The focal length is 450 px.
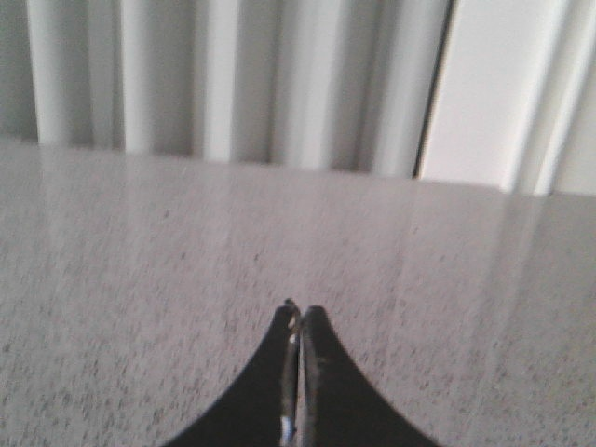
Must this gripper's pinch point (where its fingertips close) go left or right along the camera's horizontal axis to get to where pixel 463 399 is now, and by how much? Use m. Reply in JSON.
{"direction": "right", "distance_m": 0.086}

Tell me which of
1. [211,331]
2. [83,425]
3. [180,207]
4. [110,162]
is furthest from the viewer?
[110,162]

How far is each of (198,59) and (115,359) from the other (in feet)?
1.58

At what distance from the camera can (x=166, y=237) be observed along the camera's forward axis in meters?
0.40

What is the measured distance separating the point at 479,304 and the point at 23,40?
673mm

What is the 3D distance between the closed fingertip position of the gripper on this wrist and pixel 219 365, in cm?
15.5

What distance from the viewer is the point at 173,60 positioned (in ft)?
2.08

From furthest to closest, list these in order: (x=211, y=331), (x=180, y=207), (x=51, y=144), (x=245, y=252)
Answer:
(x=51, y=144)
(x=180, y=207)
(x=245, y=252)
(x=211, y=331)

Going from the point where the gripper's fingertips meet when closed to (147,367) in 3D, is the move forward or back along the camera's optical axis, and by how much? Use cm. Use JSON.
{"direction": "forward", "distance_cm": 13.1}

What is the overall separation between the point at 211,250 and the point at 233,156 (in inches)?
11.47

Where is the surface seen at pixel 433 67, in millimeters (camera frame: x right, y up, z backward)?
(175, 194, -610)

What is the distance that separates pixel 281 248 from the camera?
1.314ft

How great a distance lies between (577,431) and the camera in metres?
0.23

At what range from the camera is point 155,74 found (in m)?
0.63

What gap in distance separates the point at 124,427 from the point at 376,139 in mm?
525

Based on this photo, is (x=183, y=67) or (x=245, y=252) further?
(x=183, y=67)

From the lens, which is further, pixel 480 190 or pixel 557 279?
pixel 480 190

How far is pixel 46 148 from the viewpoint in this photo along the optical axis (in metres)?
0.62

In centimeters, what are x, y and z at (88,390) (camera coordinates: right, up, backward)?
(-10.6, -8.8, -23.0)

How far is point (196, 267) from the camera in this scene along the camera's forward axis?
13.99 inches

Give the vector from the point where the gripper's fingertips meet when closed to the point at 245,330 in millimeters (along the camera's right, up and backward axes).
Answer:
(-36, -41, -169)

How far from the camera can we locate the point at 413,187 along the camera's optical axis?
60.8cm

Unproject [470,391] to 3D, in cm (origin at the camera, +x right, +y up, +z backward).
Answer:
(9.3, -9.8, -25.3)

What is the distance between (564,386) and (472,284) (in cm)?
11.4

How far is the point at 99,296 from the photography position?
1.006 feet

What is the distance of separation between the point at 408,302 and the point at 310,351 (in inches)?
10.26
